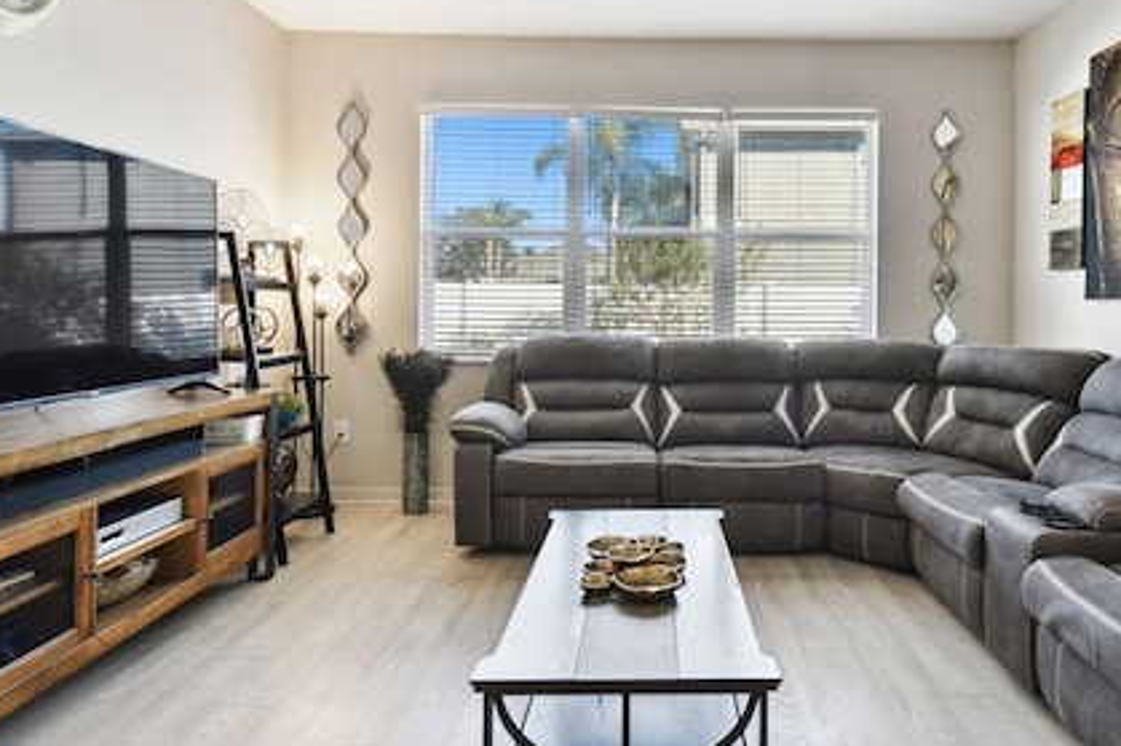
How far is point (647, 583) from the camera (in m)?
1.968
